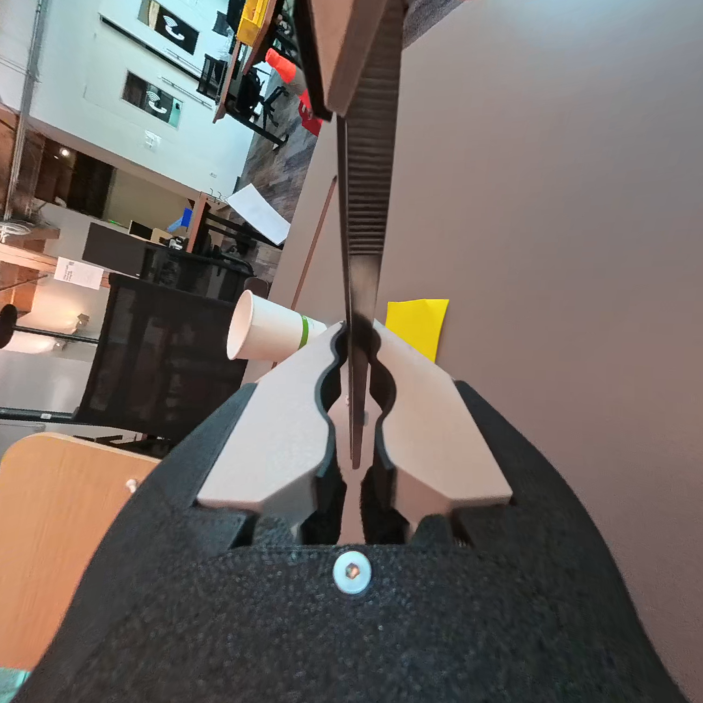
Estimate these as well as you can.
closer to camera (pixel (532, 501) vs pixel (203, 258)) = pixel (532, 501)
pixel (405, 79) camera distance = 0.404 m
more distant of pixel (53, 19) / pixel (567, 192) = pixel (53, 19)
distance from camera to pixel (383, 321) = 0.337 m
